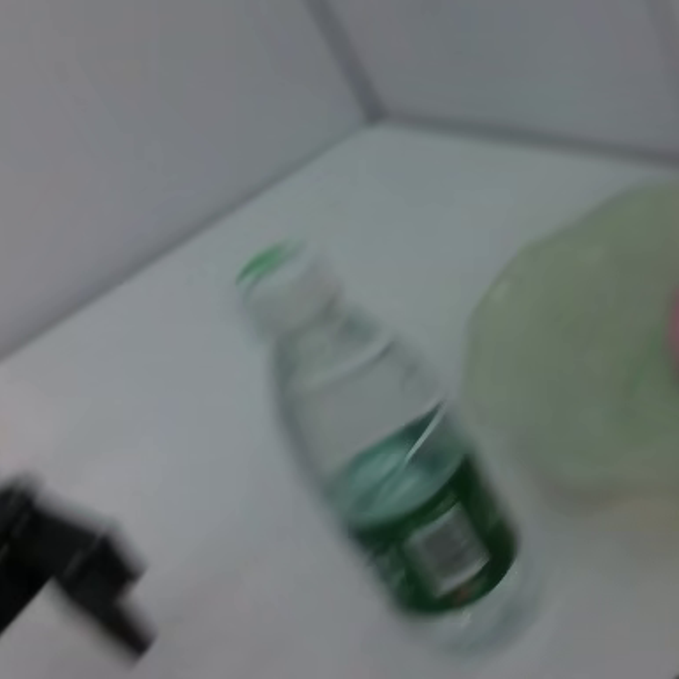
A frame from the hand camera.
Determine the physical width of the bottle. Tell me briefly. Around 53 millimeters across.
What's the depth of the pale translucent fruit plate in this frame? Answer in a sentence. It's roughly 518 millimeters from the lens.
